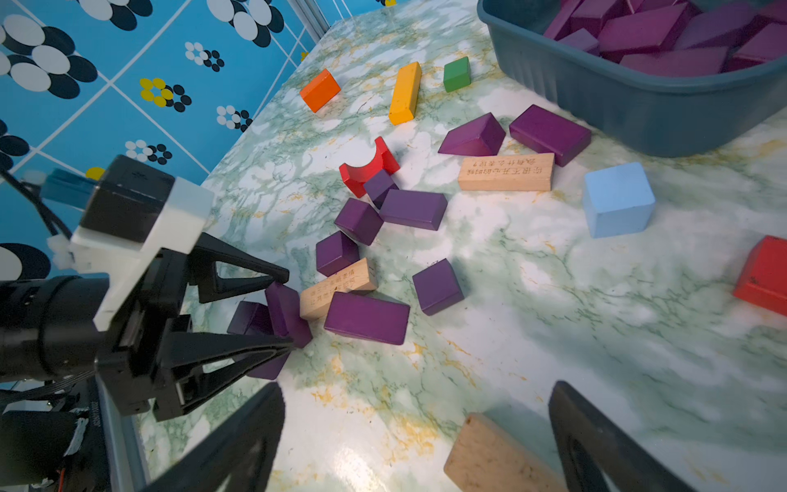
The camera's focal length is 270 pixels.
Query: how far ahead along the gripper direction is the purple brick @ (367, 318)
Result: ~11.8 cm.
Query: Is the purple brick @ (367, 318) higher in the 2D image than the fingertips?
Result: Yes.
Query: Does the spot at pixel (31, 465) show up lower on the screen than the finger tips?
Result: Yes.
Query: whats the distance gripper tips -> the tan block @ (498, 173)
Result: ~19.4 cm.
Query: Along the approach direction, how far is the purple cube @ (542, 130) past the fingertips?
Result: ~19.3 cm.
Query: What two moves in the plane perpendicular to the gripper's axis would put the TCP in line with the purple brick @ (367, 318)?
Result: 3.6 cm left and 7.1 cm down.
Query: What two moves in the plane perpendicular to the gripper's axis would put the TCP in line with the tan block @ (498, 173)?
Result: 7.6 cm right and 3.0 cm up.
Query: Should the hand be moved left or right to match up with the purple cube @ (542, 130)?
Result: Right.
